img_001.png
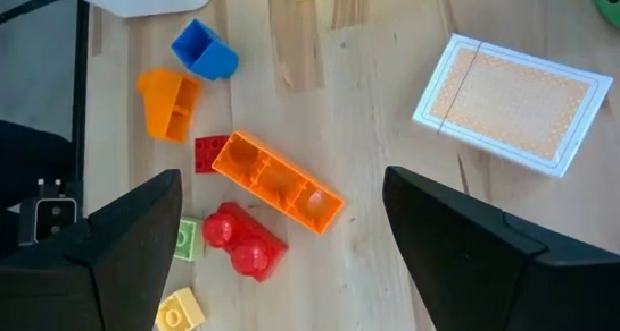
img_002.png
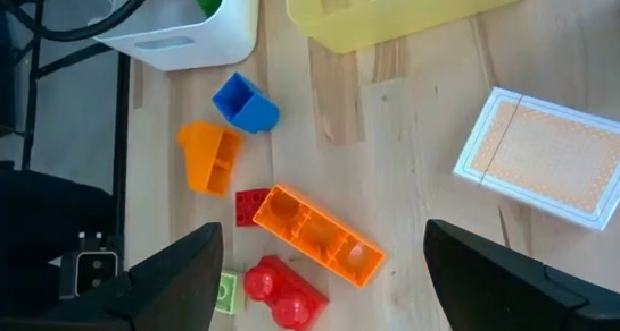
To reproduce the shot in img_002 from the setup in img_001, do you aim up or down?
up
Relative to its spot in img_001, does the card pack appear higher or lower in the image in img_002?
lower
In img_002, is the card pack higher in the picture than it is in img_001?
no
